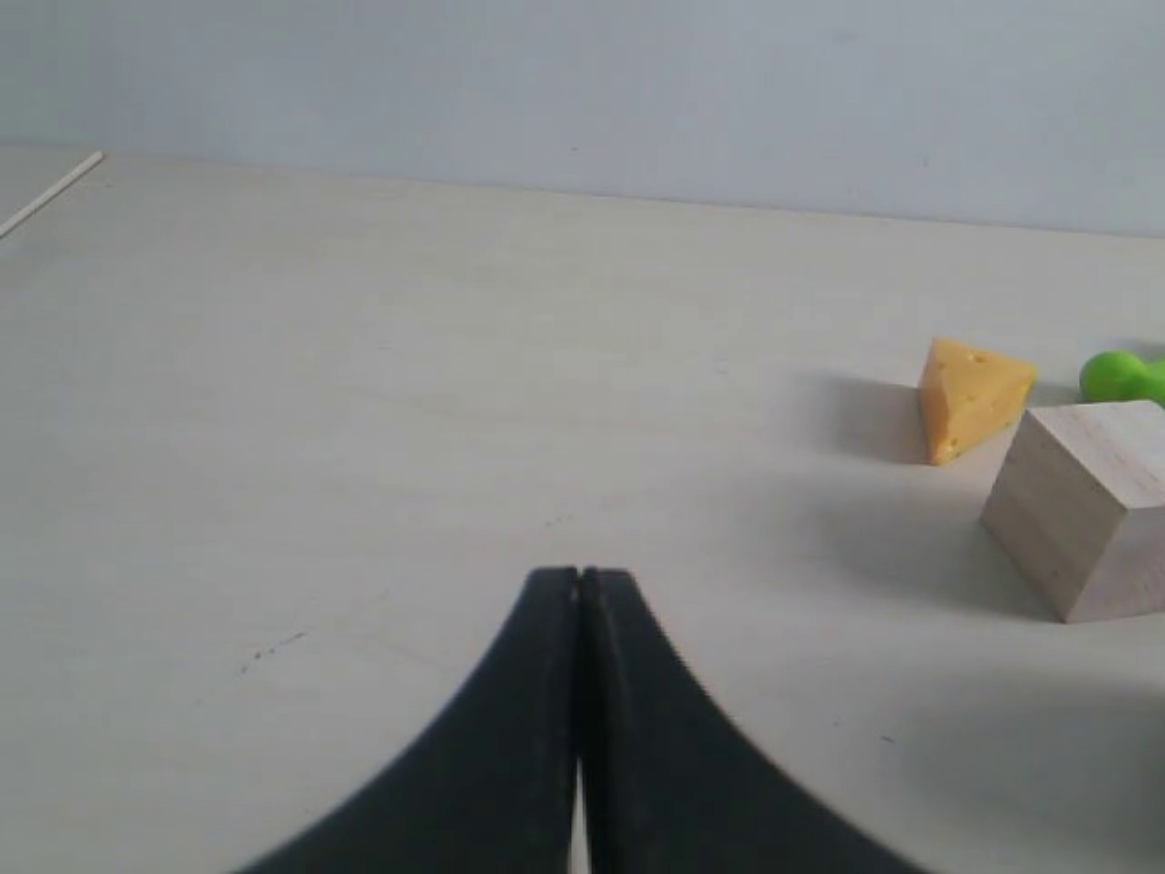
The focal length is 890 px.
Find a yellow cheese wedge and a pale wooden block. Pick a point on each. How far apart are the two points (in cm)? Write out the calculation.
Yellow cheese wedge: pixel (972, 390), depth ≈ 41.8 cm
Pale wooden block: pixel (1074, 508), depth ≈ 33.7 cm
Difference across the image ≈ 4.5 cm
Depth difference = 41.8 - 33.7 = 8.1 cm
Distance = √(difference across the image² + depth difference²) = √(4.5² + 8.1²) = 9.3 cm
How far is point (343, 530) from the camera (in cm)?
36.6
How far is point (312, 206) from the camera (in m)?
0.618
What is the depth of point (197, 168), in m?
0.659
